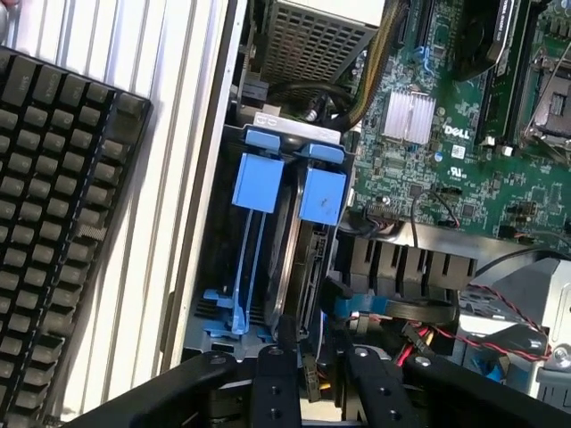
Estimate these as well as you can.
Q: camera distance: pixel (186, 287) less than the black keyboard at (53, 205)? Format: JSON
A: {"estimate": true}
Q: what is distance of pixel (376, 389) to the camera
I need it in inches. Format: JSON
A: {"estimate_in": 3.4}
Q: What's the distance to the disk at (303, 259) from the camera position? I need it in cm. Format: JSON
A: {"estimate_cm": 18.5}
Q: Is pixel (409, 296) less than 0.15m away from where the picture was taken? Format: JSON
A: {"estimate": false}
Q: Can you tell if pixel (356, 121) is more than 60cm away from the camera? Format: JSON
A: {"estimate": false}
